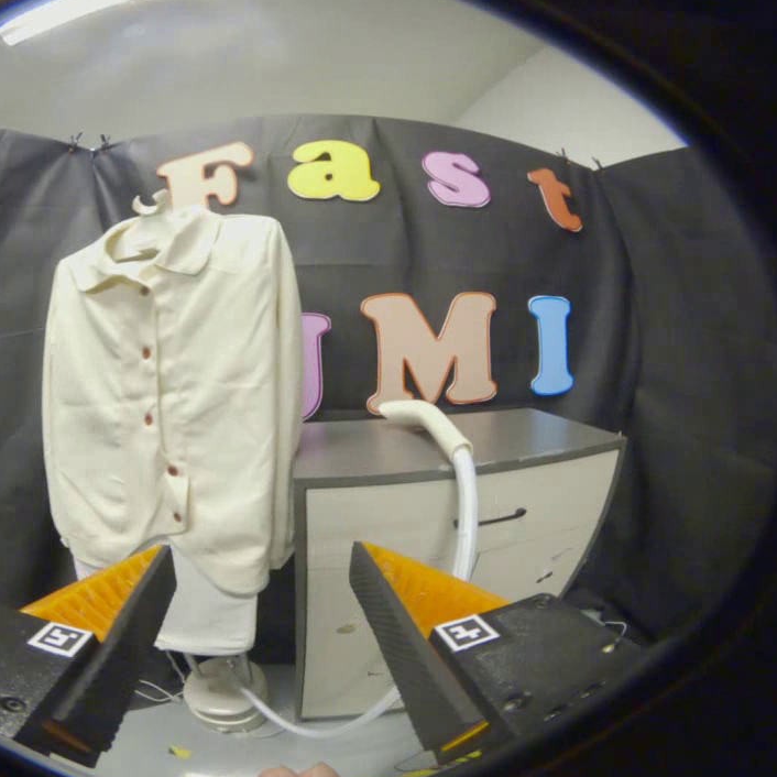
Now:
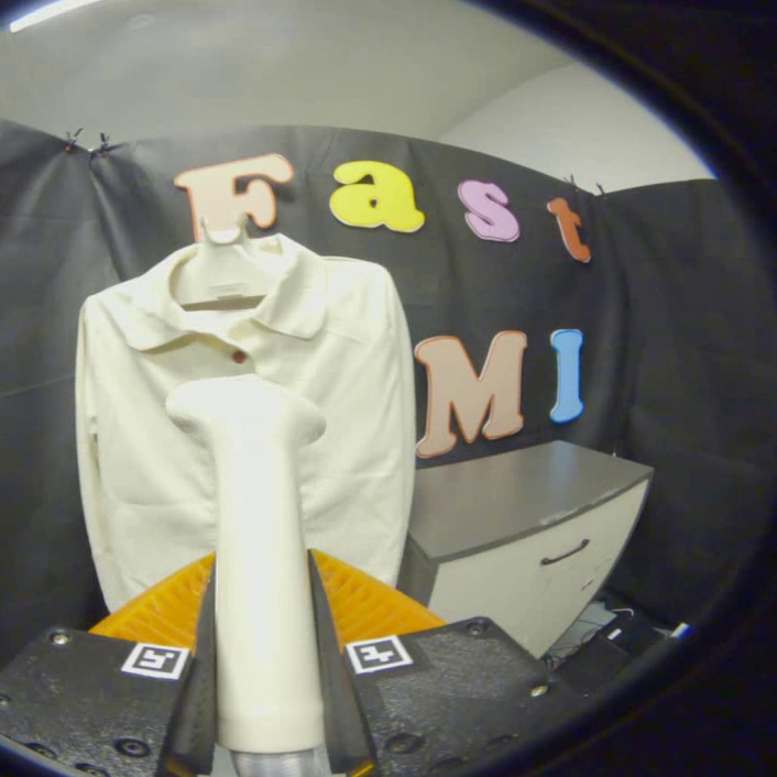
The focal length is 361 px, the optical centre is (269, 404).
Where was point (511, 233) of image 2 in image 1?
[479, 199]
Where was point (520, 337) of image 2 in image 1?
[486, 299]
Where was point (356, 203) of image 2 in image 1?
[312, 177]
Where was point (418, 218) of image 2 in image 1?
[373, 187]
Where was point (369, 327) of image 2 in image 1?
[245, 263]
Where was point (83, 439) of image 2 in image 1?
[46, 363]
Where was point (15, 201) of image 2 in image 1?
[24, 193]
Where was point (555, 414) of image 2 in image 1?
[537, 385]
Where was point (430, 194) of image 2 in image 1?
[391, 166]
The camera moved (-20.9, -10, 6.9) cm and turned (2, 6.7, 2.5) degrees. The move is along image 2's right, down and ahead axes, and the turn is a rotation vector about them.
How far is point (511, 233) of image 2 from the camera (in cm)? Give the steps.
In image 1: (479, 199)
Lens distortion: too large to triangulate
Estimated depth ≈ 73.6 cm
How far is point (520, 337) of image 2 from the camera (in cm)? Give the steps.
In image 1: (486, 299)
Lens distortion: too large to triangulate
Estimated depth ≈ 77.8 cm
